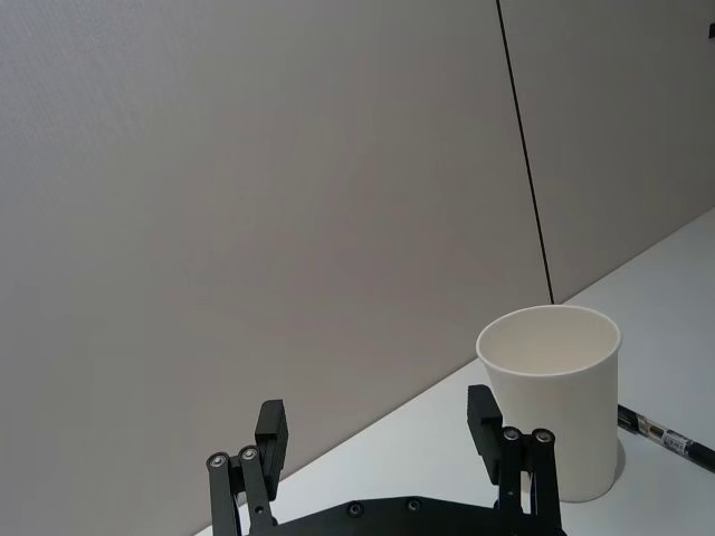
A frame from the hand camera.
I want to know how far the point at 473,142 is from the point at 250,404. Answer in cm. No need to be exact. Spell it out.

Thirty-three centimetres

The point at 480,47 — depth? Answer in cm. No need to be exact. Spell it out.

Forty-five centimetres

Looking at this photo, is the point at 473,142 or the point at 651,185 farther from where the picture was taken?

The point at 651,185

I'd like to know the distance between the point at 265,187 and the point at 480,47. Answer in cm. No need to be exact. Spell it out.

Twenty-seven centimetres

